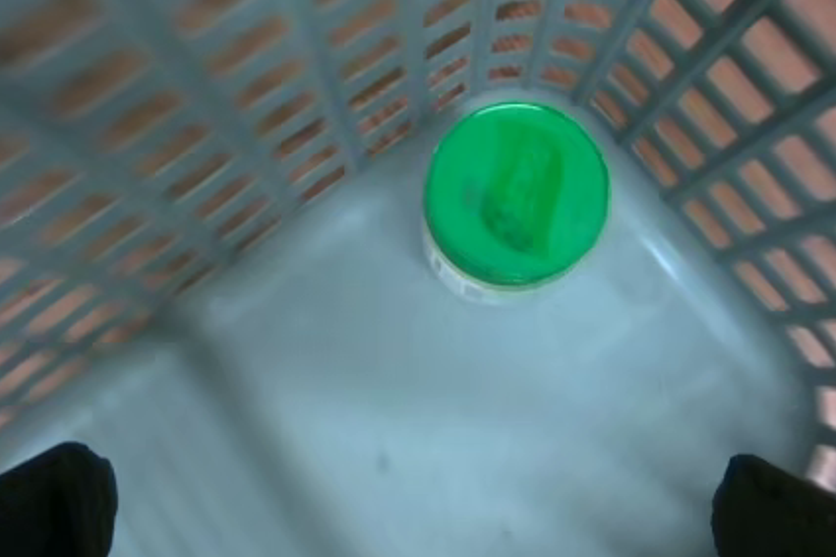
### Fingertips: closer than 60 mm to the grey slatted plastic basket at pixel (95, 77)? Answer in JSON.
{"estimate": false}

